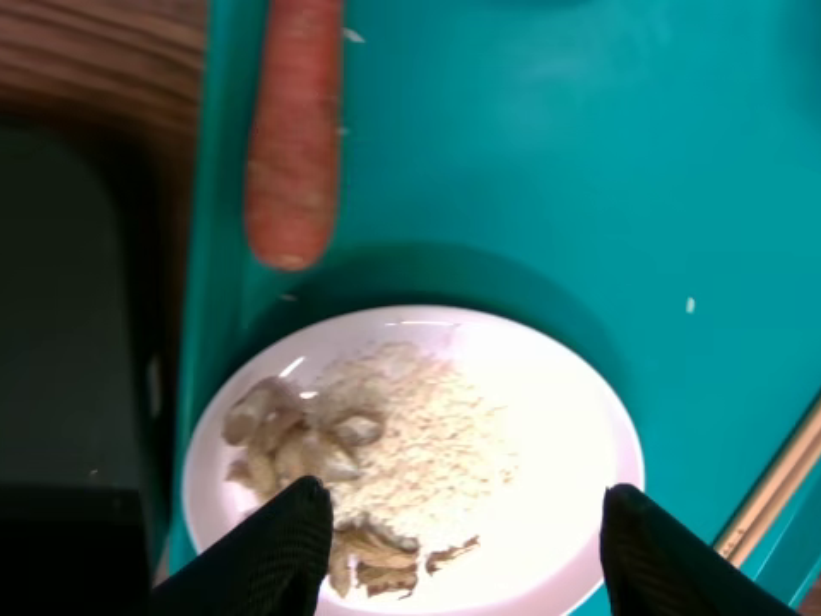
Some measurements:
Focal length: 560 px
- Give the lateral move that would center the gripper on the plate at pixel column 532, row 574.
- That's 3.1 cm right.
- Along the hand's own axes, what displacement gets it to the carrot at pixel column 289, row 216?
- 5.4 cm left, 2.3 cm up and 9.4 cm forward in the gripper frame.
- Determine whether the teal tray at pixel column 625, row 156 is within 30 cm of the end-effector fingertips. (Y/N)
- Y
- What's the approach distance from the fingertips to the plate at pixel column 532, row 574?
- Something like 11.2 cm.
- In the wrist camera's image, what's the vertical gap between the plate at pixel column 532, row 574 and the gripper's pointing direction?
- Jog 15.8 cm down.
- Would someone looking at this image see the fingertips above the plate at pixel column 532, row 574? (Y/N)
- Y.
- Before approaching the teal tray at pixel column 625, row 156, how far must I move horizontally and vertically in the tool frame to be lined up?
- The in-plane displacement from the gripper axis to the teal tray at pixel column 625, row 156 amounts to 5.6 cm right and 3.4 cm up.
